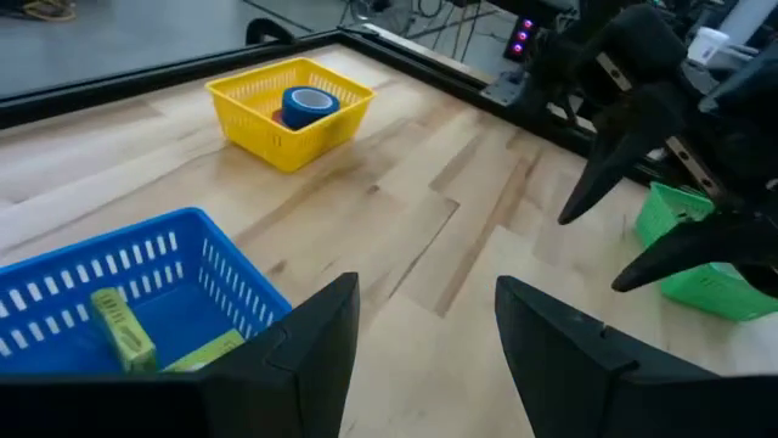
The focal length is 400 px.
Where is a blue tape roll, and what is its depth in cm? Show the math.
Location: (304, 104)
Opposite edges: (282, 108), (338, 108)
Size in pixels = 338 − 282 = 56 px
Physical size ≈ 6.1 cm
Distance from the camera = focal length × physical size ÷ size in pixels = 400 × 6.1 ÷ 56 = 43.6 cm
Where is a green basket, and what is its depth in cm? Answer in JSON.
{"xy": [708, 290], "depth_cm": 40.8}
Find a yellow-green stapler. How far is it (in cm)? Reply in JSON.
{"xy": [122, 329], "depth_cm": 22.1}
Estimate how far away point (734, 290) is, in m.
0.400
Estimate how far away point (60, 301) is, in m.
0.229
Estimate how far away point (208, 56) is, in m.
0.563
